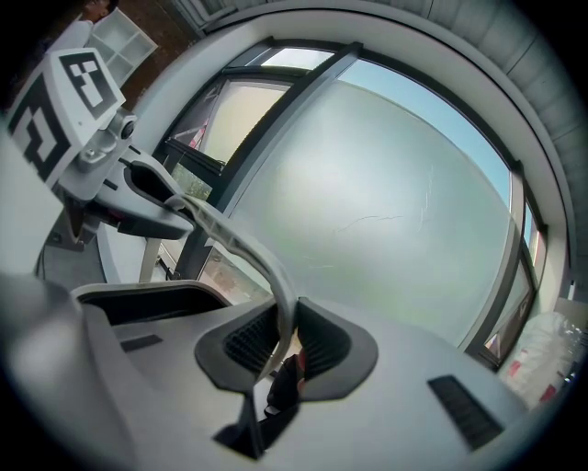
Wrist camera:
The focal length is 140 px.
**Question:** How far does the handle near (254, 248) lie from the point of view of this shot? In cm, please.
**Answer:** 10.3

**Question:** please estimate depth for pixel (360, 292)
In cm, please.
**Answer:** 52.8

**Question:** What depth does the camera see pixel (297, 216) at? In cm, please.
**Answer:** 59.3

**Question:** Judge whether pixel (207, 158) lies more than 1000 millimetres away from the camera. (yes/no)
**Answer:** No.

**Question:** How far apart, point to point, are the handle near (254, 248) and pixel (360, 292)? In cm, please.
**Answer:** 58.0

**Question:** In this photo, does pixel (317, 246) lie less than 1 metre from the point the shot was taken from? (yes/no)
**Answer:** Yes.

